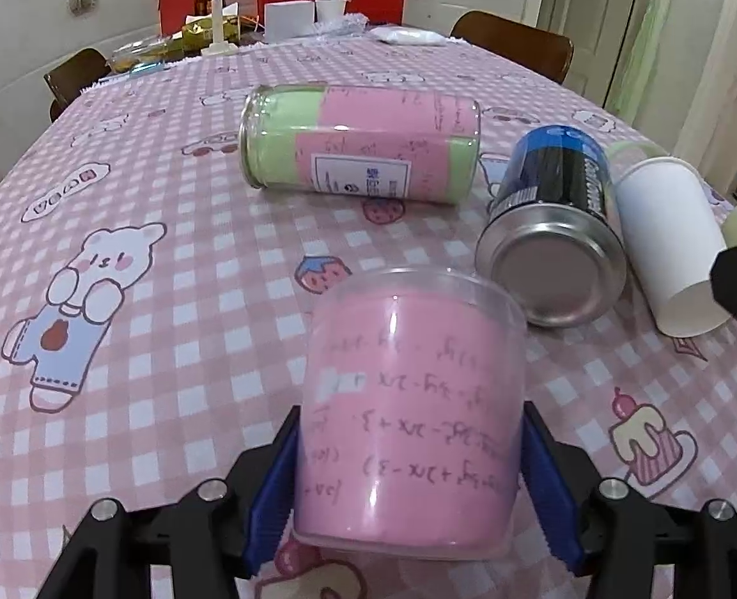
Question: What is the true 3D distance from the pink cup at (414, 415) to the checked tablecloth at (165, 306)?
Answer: Measured in 3D, the distance from the pink cup at (414, 415) to the checked tablecloth at (165, 306) is 146 mm.

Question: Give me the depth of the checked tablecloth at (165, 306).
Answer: The checked tablecloth at (165, 306) appears at a camera distance of 176 mm.

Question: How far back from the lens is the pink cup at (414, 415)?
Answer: Looking through the camera, the pink cup at (414, 415) is about 84 mm away.

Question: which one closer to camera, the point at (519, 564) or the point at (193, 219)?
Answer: In the comparison between the point at (519, 564) and the point at (193, 219), the closer to the camera is the point at (519, 564).

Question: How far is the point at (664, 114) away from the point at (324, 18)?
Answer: Going straight from the point at (664, 114) to the point at (324, 18) covers 1911 mm.

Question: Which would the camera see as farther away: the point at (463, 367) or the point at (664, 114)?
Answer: Looking at the point at (463, 367) and the point at (664, 114), the one further back is the point at (664, 114).

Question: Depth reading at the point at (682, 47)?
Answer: The point at (682, 47) appears at a camera distance of 1225 mm.

